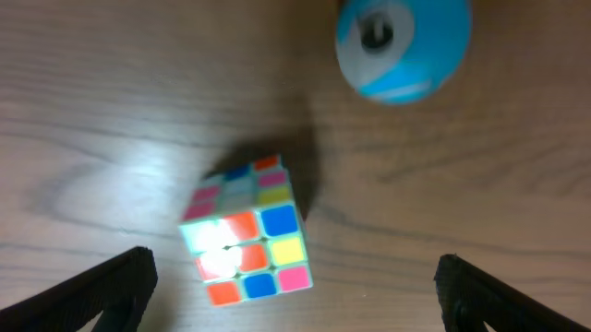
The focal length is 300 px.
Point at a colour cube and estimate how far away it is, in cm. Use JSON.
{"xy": [241, 227], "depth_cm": 14.2}
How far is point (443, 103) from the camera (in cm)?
18.6
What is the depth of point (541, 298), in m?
0.26
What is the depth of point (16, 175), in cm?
18.0
